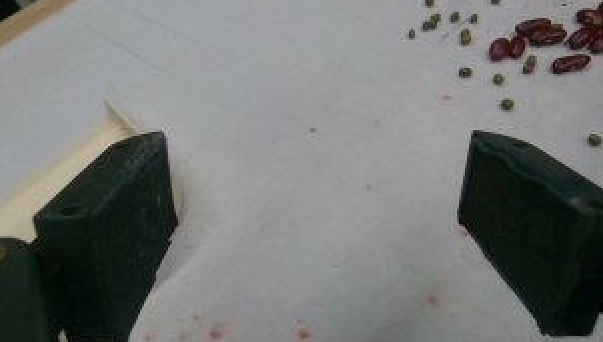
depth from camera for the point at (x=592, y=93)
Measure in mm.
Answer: 188 mm.
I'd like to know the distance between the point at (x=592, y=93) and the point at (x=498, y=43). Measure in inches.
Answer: 1.9 in.
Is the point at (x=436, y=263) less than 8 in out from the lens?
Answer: Yes.
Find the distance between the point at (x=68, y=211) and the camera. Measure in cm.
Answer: 7.5 cm.
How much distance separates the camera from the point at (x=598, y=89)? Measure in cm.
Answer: 18.9 cm.
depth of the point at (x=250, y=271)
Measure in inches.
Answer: 6.6 in.
